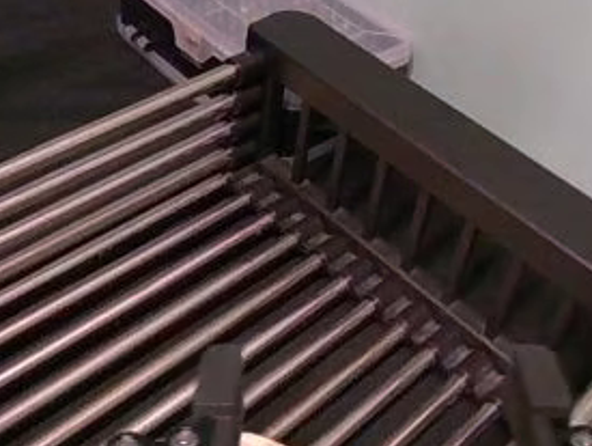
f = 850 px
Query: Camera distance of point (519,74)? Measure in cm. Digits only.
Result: 40.0
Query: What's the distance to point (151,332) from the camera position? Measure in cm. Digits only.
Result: 34.2
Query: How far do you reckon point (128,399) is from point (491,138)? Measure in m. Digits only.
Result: 0.167
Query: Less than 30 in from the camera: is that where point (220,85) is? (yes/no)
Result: Yes.
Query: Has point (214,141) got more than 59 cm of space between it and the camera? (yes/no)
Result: No.
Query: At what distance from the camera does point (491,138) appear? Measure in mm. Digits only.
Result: 324
